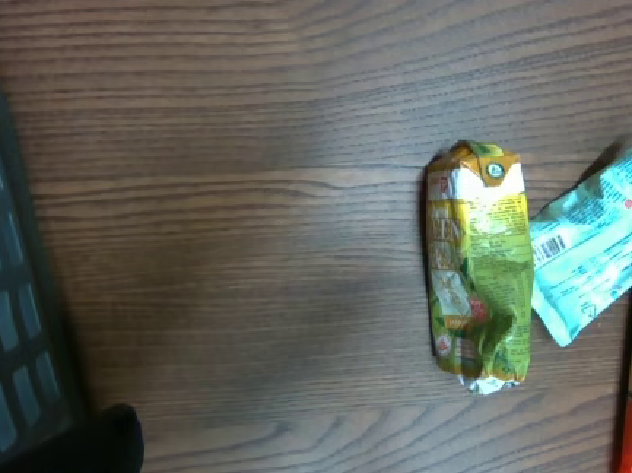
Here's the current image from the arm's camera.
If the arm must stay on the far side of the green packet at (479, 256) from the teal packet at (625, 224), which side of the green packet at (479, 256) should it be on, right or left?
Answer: left
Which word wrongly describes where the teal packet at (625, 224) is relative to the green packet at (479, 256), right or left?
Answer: left
